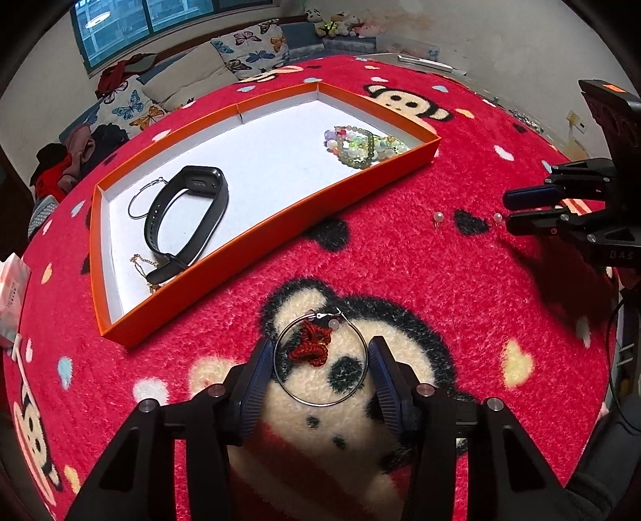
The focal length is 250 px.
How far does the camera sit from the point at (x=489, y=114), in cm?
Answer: 27.3cm
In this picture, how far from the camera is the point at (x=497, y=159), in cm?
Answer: 20.8cm
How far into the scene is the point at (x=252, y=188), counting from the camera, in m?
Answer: 0.182m
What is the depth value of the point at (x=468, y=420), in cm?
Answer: 6.3cm
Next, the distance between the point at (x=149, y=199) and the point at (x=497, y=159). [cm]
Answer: 37.4cm
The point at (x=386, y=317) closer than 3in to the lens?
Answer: No
